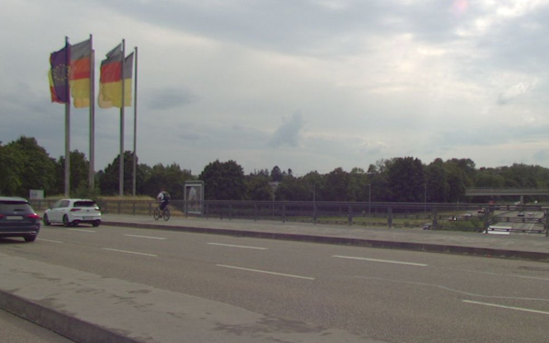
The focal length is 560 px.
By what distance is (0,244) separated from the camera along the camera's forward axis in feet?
60.3

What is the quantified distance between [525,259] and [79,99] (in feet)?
199

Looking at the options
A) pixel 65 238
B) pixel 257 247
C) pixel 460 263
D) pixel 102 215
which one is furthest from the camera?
pixel 102 215

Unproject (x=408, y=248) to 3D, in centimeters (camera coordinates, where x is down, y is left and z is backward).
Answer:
(230, -414, -1689)

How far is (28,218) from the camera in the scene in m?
16.7

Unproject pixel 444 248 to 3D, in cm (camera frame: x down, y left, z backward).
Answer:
(220, -498, -1597)

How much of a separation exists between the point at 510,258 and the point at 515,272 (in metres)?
2.92

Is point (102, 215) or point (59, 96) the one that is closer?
point (102, 215)

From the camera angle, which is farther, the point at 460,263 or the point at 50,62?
the point at 50,62

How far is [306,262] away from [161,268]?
364 cm

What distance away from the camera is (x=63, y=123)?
67.9 meters

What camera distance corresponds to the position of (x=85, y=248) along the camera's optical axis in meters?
17.3

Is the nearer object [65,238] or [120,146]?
[65,238]

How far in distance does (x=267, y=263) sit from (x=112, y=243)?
840cm

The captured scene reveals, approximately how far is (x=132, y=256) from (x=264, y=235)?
26.9 feet

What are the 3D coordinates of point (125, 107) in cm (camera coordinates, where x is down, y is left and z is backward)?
(-782, 1856, -7157)

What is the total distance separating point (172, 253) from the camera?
51.6 ft

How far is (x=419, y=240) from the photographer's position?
18.0 meters

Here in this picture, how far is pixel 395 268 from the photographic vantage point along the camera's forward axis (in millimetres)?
12343

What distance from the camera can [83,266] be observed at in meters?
12.2

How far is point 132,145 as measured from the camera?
7175cm

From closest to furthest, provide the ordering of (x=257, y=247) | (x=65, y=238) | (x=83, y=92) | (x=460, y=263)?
(x=460, y=263) < (x=257, y=247) < (x=65, y=238) < (x=83, y=92)

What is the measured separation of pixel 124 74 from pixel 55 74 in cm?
804
